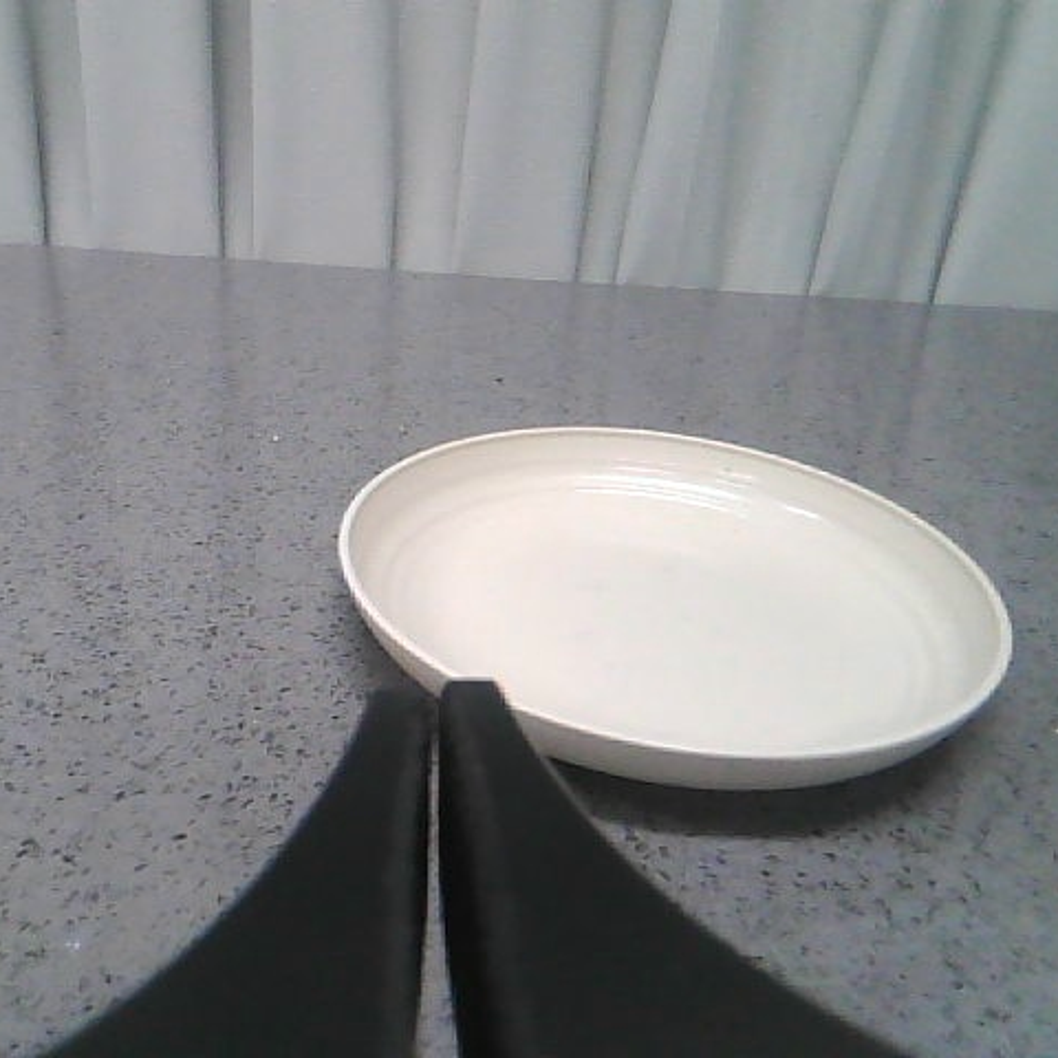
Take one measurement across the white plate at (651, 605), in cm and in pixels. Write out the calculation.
Physical size ~ 18.4 cm
Opposite edges: (340, 543), (1001, 675)
Apparent size = sqrt((1001 - 340)**2 + (675 - 543)**2) = 674 px
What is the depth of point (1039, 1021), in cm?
22.2
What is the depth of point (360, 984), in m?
0.07
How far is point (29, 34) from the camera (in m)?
0.72
